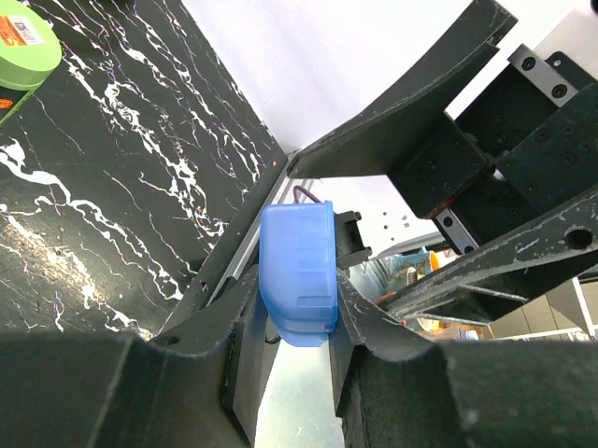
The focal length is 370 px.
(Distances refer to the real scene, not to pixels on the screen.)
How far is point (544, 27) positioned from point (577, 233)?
58.5cm

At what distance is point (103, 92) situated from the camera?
0.389m

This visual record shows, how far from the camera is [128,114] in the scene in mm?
409

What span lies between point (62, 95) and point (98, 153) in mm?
62

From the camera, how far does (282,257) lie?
10.8cm

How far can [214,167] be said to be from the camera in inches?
19.99

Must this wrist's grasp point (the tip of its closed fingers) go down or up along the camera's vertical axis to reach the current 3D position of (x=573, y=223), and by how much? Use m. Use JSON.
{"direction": "up", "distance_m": 0.021}

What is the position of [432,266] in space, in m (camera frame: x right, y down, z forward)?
(0.333, 0.099, 0.918)

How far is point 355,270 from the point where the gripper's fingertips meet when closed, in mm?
664

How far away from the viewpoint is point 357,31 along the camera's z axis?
1.989 feet

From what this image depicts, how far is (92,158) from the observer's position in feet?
1.162

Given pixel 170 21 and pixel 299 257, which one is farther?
pixel 170 21

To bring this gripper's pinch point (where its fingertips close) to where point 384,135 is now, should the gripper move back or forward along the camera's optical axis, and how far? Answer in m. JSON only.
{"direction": "forward", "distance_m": 0.033}

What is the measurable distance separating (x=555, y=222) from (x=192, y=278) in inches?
14.13

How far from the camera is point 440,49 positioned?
0.567ft

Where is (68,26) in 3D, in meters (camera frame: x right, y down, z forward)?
(-0.242, -0.210, 0.377)

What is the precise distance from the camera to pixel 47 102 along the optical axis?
333 mm

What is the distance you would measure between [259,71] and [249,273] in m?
0.632

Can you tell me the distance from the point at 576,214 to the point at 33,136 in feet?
1.268

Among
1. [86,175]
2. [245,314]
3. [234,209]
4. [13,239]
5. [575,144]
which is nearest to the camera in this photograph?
[245,314]

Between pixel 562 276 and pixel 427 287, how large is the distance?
6.7 cm

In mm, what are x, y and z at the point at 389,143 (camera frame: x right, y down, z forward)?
(47, -44, 191)

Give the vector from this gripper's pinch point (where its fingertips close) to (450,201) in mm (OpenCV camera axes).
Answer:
(84, -34, 49)

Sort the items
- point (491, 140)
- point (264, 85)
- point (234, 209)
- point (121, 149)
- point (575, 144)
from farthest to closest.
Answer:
point (264, 85) → point (234, 209) → point (121, 149) → point (491, 140) → point (575, 144)

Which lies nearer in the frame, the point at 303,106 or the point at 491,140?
the point at 491,140

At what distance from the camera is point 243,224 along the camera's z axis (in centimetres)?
52.7

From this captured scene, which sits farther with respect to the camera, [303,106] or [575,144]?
[303,106]
